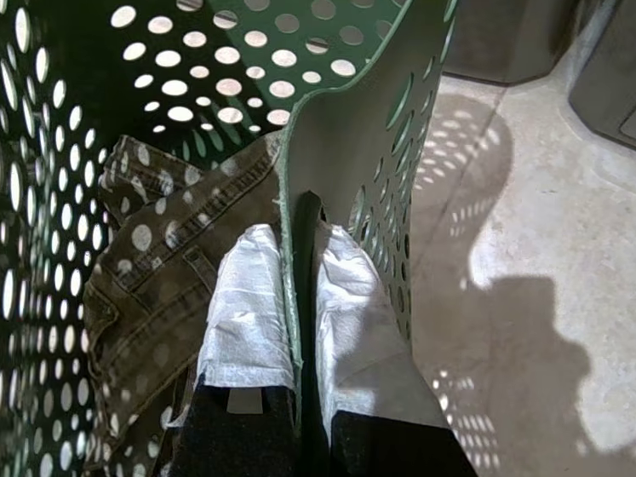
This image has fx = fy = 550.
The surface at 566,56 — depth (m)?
0.730 m
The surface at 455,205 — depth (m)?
0.731 m
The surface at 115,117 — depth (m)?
0.255 m
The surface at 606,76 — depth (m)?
0.595 m
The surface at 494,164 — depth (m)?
0.731 m
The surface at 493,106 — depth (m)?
0.745 m
